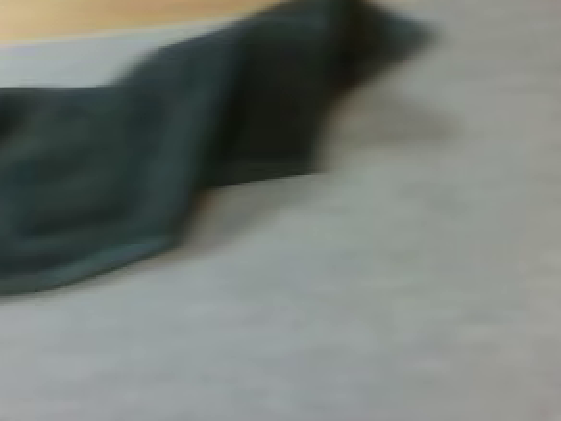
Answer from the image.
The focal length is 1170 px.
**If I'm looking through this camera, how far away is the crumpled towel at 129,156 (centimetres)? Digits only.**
66.5

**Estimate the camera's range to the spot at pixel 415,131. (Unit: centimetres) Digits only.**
68.8

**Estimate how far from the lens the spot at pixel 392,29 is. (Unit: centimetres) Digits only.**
72.9

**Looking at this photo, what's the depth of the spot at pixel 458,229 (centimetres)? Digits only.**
62.9

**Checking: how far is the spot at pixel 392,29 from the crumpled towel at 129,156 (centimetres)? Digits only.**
18.7

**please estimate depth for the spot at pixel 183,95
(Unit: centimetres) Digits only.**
66.4

